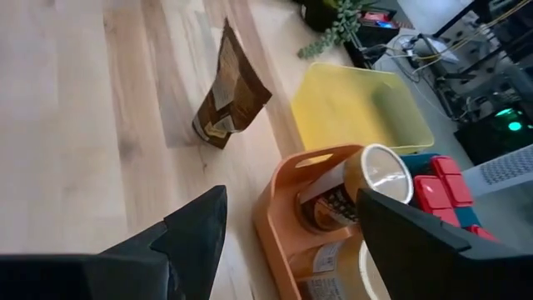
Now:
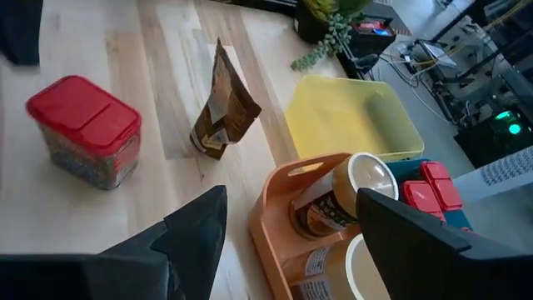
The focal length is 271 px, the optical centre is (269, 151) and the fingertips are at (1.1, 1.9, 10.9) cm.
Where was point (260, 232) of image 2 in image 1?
[266, 225]
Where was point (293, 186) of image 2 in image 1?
[300, 178]
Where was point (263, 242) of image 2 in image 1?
[269, 235]
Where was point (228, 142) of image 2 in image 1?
[233, 131]
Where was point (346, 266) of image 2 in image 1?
[359, 263]
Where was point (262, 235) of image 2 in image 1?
[268, 228]
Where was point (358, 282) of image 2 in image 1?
[372, 281]
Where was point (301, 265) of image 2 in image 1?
[308, 260]
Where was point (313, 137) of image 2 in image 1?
[321, 128]
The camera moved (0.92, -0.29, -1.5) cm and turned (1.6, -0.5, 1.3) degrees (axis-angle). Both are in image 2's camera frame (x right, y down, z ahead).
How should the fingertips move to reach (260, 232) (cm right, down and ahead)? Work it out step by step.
Match in image 1: (266, 225)
Lens distortion: small
With the camera's turn undone = (266, 225) rotated by (-1.6, 0.5, -1.3) degrees = (270, 233)
Parallax in x = 270 − 260 = 10 px
Pixels from centre = 270 − 269 = 1 px
Depth = (focal length × move right − pixels from centre × move ahead) ÷ parallax = (271 × 0.92 − 1 × (-1.5)) ÷ 10 = (249.32 − (-1.5)) ÷ 10 = 250.82 ÷ 10 = 25.1 cm
Right of the camera = (x − centre x) × depth ÷ focal length = (260 − 269) × 25.1 ÷ 271 = -0.8 cm
Down from the camera = (y − centre y) × depth ÷ focal length = (232 − 151) × 25.1 ÷ 271 = 7.5 cm
Offset = (right, down, depth) − fingertips = (-0.8, 7.5, 25.1) − (1.1, 1.9, 10.9) = (-1.9, 5.6, 14.2) cm
If I closed now, would that point be between the fingertips? no
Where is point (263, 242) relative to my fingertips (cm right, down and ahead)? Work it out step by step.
Match in image 1: (269, 235)
Lens distortion: small
With the camera's turn undone = (269, 235) rotated by (-1.6, 0.5, -1.3) degrees = (273, 243)
Parallax in x = 273 − 263 = 10 px
Pixels from centre = 273 − 269 = 4 px
Depth = (focal length × move right − pixels from centre × move ahead) ÷ parallax = (271 × 0.92 − 4 × (-1.5)) ÷ 10 = (249.32 − (-6)) ÷ 10 = 255.32 ÷ 10 = 25.5 cm
Right of the camera = (x − centre x) × depth ÷ focal length = (263 − 269) × 25.5 ÷ 271 = -0.6 cm
Down from the camera = (y − centre y) × depth ÷ focal length = (242 − 151) × 25.5 ÷ 271 = 8.6 cm
Offset = (right, down, depth) − fingertips = (-0.6, 8.6, 25.5) − (1.1, 1.9, 10.9) = (-1.7, 6.7, 14.6) cm
If I closed now, would that point be between the fingertips? no
